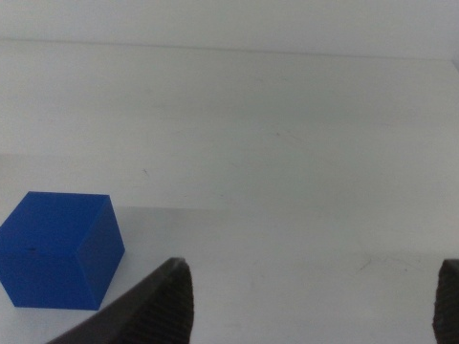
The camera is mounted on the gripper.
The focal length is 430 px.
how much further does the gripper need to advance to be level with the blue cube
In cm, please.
10.8 cm

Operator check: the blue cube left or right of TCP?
left

